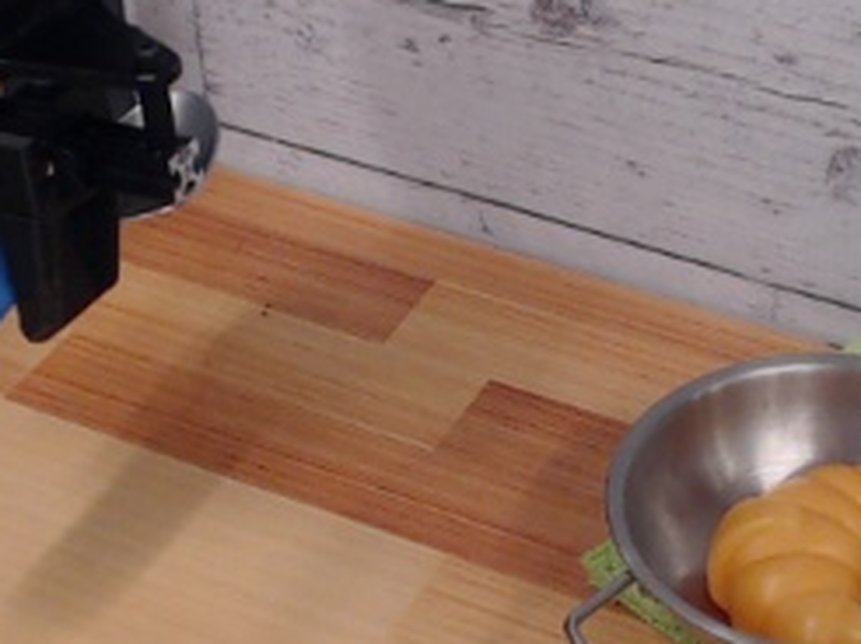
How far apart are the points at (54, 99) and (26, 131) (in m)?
0.009
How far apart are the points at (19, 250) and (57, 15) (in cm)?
4.8
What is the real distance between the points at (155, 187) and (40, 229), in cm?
2.7
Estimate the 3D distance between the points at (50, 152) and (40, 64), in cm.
1.8
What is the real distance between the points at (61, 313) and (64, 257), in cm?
1.5
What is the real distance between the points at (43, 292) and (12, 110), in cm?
3.7
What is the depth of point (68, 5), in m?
0.430
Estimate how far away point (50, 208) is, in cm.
42.8
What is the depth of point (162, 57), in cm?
41.0
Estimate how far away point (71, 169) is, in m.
0.429
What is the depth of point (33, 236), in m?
0.433
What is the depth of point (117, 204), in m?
0.451
